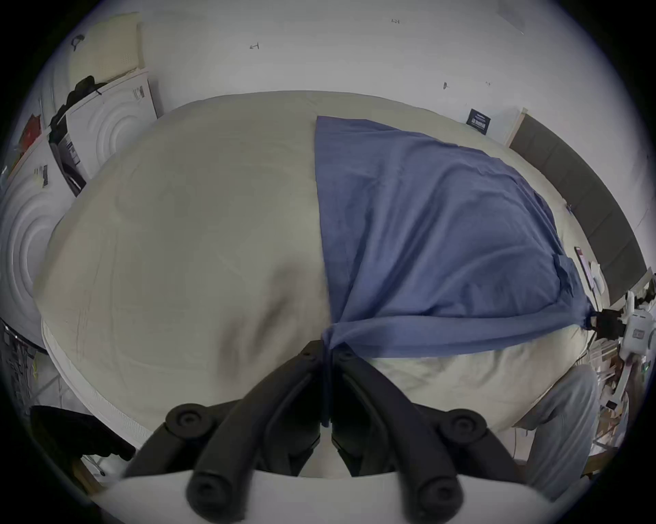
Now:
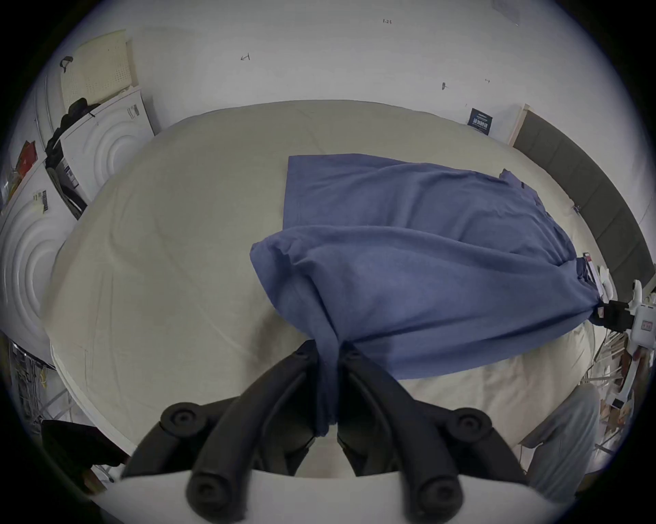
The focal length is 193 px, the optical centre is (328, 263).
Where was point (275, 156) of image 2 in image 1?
[288, 132]
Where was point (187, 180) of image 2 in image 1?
[199, 150]
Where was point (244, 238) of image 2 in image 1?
[263, 193]
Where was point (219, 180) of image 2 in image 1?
[234, 149]
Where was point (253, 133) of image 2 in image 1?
[263, 114]
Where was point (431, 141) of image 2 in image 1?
[431, 133]
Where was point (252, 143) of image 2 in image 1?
[264, 121]
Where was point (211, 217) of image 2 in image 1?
[228, 177]
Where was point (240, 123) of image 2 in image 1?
[248, 106]
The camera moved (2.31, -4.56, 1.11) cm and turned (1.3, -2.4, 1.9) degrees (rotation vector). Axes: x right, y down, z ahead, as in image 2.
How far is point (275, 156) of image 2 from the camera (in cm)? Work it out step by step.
In image 1: (288, 132)
Lens distortion: too large to triangulate
Estimated depth ≈ 29.6 cm
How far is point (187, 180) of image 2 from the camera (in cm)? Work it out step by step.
In image 1: (199, 150)
Lens distortion: too large to triangulate
Estimated depth ≈ 26.9 cm
